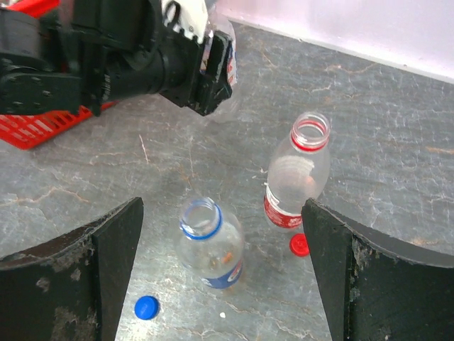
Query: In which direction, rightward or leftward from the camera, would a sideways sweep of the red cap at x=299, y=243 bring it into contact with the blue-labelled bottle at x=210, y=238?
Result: leftward
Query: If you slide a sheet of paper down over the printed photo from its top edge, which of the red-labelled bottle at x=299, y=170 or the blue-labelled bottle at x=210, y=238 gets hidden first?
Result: the red-labelled bottle
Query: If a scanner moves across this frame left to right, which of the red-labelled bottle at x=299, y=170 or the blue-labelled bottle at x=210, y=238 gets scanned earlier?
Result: the blue-labelled bottle
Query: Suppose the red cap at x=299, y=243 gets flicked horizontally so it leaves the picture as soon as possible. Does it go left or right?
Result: right
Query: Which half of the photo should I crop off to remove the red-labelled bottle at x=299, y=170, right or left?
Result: right
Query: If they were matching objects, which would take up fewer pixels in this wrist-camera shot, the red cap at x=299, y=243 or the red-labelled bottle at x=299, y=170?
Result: the red cap
